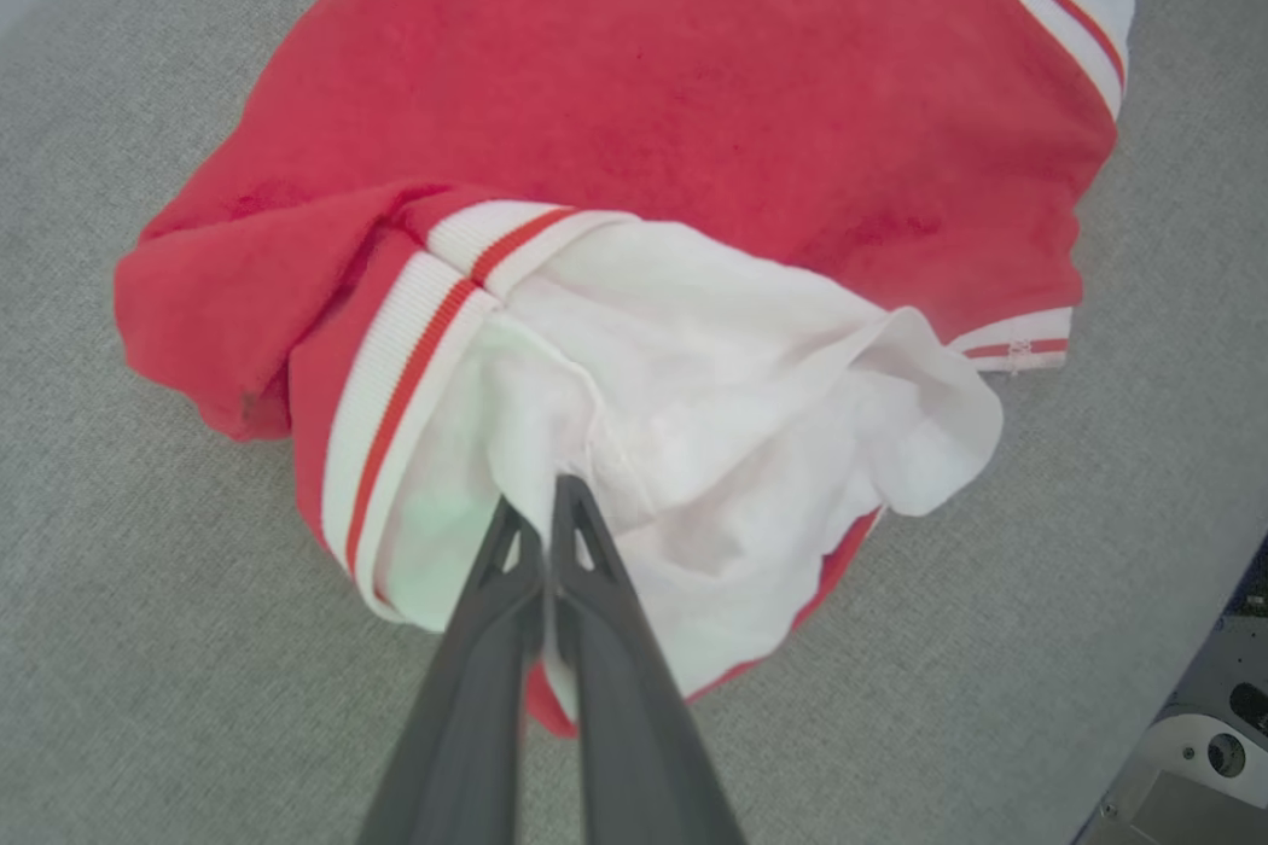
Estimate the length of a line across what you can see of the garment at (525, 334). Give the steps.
Real size ≈ 23.6 cm
Edge pixels: (123, 334), (1066, 334)
Size in pixels = 1066 - 123 = 943 px
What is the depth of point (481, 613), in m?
0.07
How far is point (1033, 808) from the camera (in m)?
0.17
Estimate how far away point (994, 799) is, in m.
0.17
